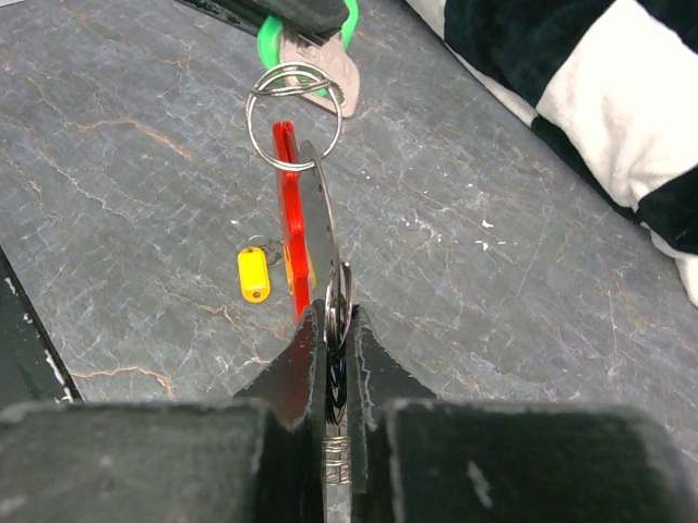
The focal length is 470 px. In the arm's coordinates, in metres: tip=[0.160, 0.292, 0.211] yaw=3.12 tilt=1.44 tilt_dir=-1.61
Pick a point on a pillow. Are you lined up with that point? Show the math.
Pillow: pixel (657, 86)
Spot straight below the gripper: (305, 442)
Offset right in the picture ≈ 0.271 m
Offset up in the picture ≈ 0.261 m
Picture right, in the arm's axes = (cos(yaw), sin(yaw)) = (cos(3.12), sin(3.12)) = (-1.000, 0.022)
Picture up, in the arm's axes = (-sin(yaw), cos(yaw)) = (-0.022, -1.000)
Move = offset right × picture right + offset up × picture up = 0.271 × (-1.000, 0.022) + 0.261 × (-0.022, -1.000) = (-0.277, -0.255) m
New position = tip + move = (0.160, 0.292) + (-0.277, -0.255) = (-0.117, 0.037) m
Distance to move = √((-0.277)² + (-0.255)²) = 0.377 m
Lined up (within 0.02 m)? 0.377 ≥ 0.02, so no
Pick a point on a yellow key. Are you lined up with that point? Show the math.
Yellow key: pixel (252, 258)
Spot straight below the gripper: (305, 442)
Offset right in the picture ≈ -0.048 m
Offset up in the picture ≈ 0.138 m
Picture right, in the arm's axes = (cos(yaw), sin(yaw)) = (cos(3.12), sin(3.12)) = (-1.000, 0.022)
Picture up, in the arm's axes = (-sin(yaw), cos(yaw)) = (-0.022, -1.000)
Move = offset right × picture right + offset up × picture up = -0.048 × (-1.000, 0.022) + 0.138 × (-0.022, -1.000) = (0.045, -0.139) m
New position = tip + move = (0.160, 0.292) + (0.045, -0.139) = (0.205, 0.153) m
Distance to move = √(0.045² + (-0.139)²) = 0.146 m
Lined up (within 0.02 m)? 0.146 ≥ 0.02, so no
